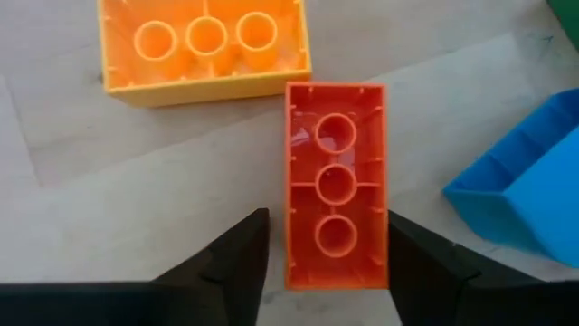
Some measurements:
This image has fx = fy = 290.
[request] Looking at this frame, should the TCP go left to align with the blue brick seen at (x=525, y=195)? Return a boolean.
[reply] False
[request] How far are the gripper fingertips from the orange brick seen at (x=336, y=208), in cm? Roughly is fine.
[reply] 2 cm.
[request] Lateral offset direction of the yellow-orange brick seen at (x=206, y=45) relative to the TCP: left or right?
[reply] From what I can see, left.
